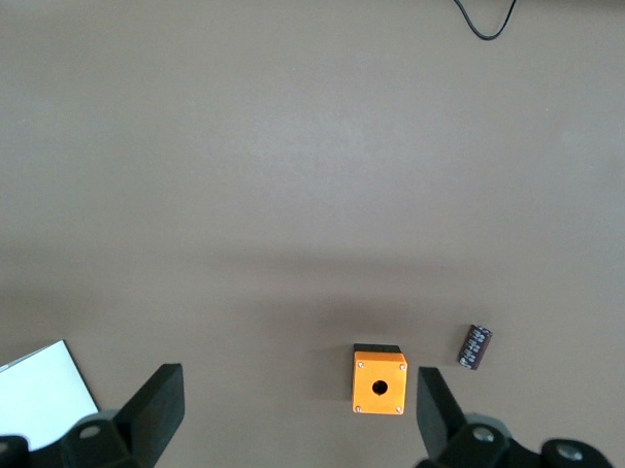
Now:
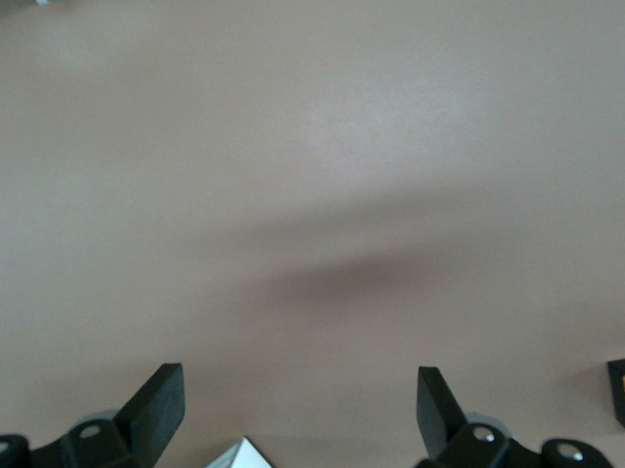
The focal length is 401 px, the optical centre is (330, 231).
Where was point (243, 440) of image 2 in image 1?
[58, 342]
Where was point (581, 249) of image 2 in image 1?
[352, 255]
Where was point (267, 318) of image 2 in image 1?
[110, 245]
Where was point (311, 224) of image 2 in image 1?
[164, 181]
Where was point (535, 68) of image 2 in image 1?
[349, 118]
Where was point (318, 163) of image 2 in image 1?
[181, 137]
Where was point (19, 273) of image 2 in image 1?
out of view
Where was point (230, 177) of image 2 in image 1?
[111, 128]
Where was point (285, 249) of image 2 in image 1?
[138, 195]
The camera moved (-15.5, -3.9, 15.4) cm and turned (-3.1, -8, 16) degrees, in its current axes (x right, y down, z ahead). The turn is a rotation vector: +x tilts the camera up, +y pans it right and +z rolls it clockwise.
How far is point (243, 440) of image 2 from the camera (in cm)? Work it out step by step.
Same point in image 1: (58, 342)
Lens distortion: small
Without the rotation = (58, 342) rotated by (3.1, 8, -16) degrees = (170, 369)
Shift in x = 170 - 243 = -73 px
Pixels from centre = 170 - 330 = -160 px
Depth = (focal length * move right - pixels from centre * move ahead) / shift = (401 * (-15.5) - (-160) * 15.4) / (-73) = (-6215.5 - (-2464)) / (-73) = -3751.5 / (-73) = 51.4 cm
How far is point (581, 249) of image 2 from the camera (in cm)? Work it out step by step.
Same point in image 1: (352, 255)
Lens distortion: small
Without the rotation = (352, 255) rotated by (3.1, 8, -16) degrees = (411, 219)
Shift in x = 411 - 581 = -170 px
Pixels from centre = 411 - 330 = 81 px
Depth = (focal length * move right - pixels from centre * move ahead) / shift = (401 * (-15.5) - 81 * 15.4) / (-170) = (-6215.5 - 1247.4) / (-170) = -7462.9 / (-170) = 43.9 cm
